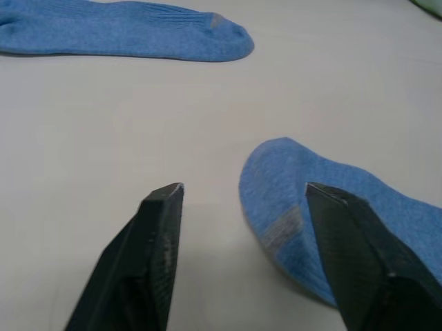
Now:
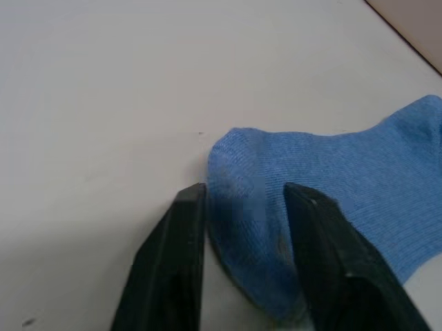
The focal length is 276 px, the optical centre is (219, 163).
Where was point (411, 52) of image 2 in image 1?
out of view
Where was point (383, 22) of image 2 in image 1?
out of view
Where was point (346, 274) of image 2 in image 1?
on the gripper
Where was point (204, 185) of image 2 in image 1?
on the gripper
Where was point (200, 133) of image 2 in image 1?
hidden
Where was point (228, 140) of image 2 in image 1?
moved
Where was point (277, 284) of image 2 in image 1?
moved
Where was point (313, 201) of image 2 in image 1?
on the gripper
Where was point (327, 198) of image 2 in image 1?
on the gripper
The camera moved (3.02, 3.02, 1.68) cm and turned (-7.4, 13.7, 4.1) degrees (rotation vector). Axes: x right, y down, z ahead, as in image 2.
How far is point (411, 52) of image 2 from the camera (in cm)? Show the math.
Match in image 1: out of view, so can't triangulate
Depth by eye ≈ 31.1 cm
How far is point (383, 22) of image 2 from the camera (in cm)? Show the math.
Match in image 1: out of view, so can't triangulate
Depth by eye ≈ 34.2 cm
